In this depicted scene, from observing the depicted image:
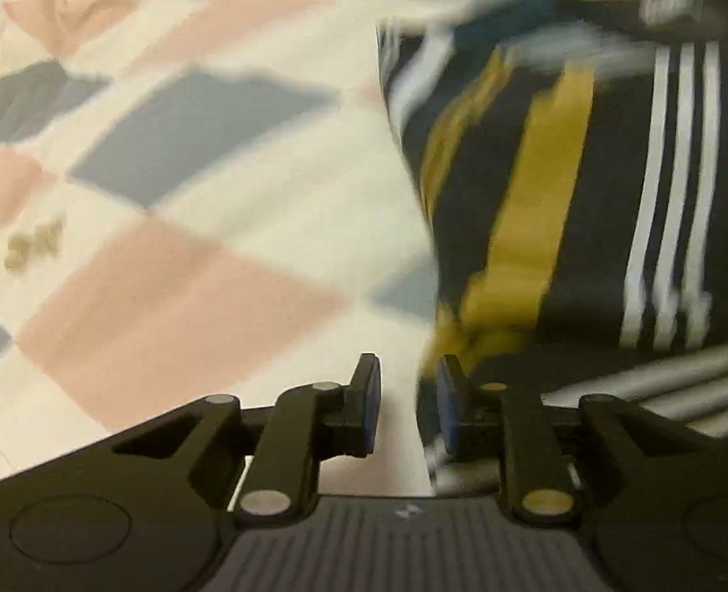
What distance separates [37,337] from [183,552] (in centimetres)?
24.9

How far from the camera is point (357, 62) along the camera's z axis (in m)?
0.28

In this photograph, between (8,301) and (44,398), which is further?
(8,301)

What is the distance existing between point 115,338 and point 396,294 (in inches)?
5.73

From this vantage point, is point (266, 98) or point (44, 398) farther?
point (266, 98)

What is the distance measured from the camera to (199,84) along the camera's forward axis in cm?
31.0

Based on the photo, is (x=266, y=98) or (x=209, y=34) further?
(x=209, y=34)

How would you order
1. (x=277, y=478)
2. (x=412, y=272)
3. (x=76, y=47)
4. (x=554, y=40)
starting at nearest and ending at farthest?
(x=277, y=478) < (x=412, y=272) < (x=554, y=40) < (x=76, y=47)

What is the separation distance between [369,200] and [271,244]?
0.172 ft

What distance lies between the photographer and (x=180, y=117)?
0.972ft

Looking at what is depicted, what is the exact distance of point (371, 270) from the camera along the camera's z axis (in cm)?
21.4

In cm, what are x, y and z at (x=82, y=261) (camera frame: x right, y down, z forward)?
(-16.9, -1.7, 25.3)

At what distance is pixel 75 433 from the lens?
0.20 metres

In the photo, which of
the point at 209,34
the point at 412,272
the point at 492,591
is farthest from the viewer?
the point at 209,34

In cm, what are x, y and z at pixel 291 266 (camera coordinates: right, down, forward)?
(-3.4, -1.3, 22.3)

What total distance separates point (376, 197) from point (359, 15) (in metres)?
0.18

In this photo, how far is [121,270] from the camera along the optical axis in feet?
0.80

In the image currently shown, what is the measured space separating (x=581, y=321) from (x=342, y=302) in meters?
0.10

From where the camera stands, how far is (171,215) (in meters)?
0.26

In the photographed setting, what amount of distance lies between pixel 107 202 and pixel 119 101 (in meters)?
0.12

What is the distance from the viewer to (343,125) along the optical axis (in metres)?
0.26

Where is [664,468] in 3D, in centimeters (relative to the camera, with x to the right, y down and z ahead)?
(4.6, 2.8, 6.1)

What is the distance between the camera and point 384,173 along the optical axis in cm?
23.7
